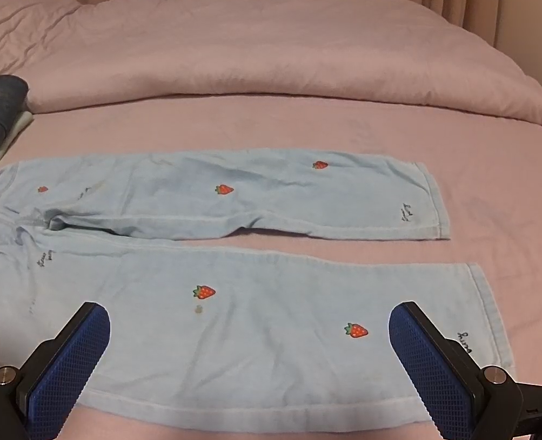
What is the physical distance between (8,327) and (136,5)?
36.98 inches

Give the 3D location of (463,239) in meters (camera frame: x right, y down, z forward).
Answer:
(0.192, 0.022, 0.296)

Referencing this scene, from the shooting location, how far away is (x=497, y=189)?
352mm

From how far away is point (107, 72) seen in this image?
444mm

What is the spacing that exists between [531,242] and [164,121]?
50.5 cm

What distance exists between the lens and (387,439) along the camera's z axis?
0.577 feet

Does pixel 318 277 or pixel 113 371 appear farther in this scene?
pixel 318 277

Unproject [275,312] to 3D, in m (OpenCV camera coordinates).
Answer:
(0.004, 0.071, 0.249)

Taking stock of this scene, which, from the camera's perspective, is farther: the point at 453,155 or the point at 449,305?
the point at 453,155

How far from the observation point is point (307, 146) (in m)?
0.408

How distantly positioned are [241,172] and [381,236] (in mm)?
169

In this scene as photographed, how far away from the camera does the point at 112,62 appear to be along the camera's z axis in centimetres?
46.2

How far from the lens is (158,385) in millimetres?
199

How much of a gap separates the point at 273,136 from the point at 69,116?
37.0 cm

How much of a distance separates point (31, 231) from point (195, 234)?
0.197 m

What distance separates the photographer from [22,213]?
32.8cm

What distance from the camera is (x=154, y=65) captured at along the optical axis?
44.1 centimetres

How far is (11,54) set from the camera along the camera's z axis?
0.587 m

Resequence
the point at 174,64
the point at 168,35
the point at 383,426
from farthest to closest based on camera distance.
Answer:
the point at 168,35, the point at 174,64, the point at 383,426

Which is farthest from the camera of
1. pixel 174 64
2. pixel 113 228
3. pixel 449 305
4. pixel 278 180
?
pixel 174 64

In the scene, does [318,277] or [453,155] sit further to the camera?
[453,155]

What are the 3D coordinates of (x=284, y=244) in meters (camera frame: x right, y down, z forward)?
(0.012, 0.022, 0.298)

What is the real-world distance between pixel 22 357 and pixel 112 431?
10.6cm
